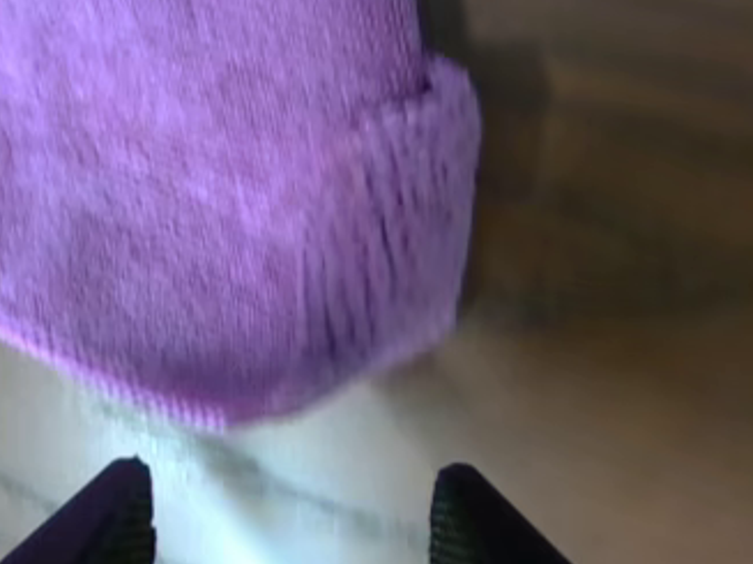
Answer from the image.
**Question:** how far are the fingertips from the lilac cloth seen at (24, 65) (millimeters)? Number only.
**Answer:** 96

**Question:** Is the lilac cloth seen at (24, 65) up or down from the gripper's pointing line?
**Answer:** up

